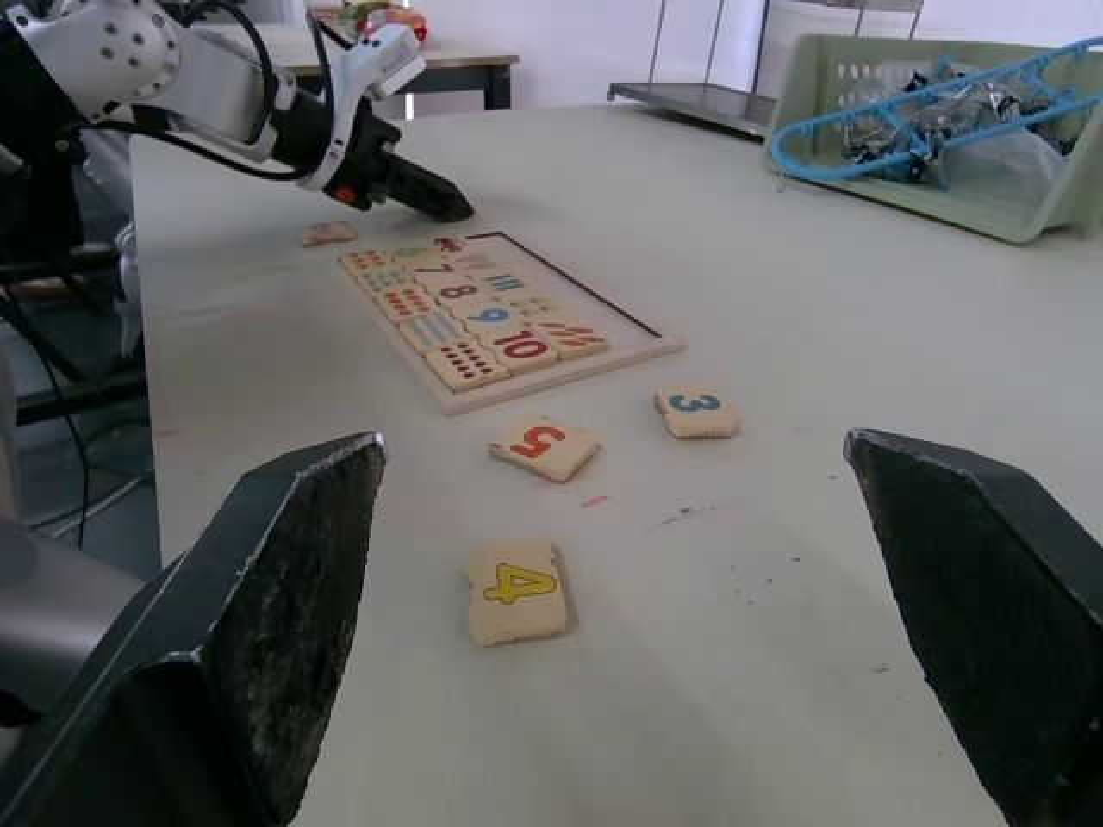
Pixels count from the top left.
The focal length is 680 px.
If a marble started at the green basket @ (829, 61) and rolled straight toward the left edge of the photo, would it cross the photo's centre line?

yes

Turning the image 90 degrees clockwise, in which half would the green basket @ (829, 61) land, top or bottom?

bottom

